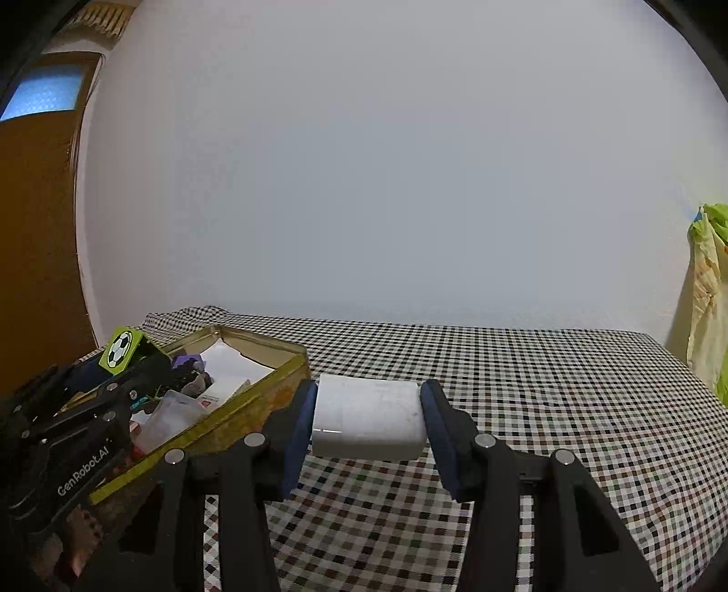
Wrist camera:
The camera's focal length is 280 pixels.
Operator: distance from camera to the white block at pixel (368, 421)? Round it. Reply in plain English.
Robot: Close to 10 cm.
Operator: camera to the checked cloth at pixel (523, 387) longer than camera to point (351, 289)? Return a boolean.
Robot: false
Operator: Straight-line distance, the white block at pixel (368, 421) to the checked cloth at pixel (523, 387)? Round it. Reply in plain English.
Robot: About 25 cm apart.
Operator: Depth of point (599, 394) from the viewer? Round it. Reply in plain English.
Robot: 24 cm, roughly.
